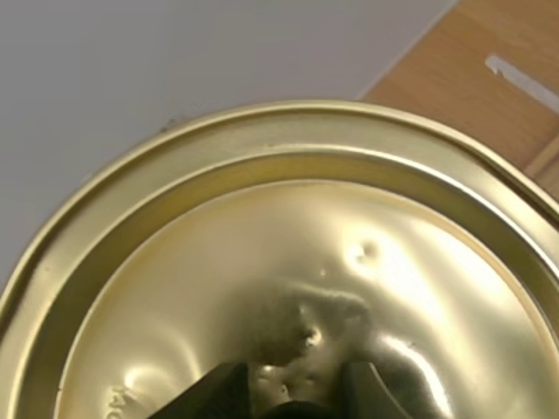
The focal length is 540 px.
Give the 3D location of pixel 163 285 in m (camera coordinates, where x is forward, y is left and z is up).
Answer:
(0.144, 0.030, -0.020)

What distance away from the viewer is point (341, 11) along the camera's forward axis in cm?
40.6

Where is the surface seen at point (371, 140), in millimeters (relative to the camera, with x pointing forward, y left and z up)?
(131, -23, 17)

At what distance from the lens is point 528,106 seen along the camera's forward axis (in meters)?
0.394

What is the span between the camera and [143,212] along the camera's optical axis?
0.465 feet

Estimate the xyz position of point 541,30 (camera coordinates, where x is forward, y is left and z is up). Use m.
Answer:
(0.410, -0.209, 0.143)

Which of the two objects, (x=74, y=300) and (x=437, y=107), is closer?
(x=74, y=300)

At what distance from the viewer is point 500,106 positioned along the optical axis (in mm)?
402

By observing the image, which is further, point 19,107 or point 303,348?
point 19,107

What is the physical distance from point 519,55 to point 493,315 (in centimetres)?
34.8

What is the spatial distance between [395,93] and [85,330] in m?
0.351

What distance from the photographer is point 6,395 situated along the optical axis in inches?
5.42

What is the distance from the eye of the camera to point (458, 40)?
1.424 ft

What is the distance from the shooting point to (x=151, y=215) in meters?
0.143

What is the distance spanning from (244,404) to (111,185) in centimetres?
6.4

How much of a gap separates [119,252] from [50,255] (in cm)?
1.6

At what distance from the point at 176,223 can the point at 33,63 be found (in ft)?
1.364

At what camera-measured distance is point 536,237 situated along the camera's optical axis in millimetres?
121

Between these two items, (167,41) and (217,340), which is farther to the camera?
(167,41)

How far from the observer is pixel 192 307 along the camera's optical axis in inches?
5.59
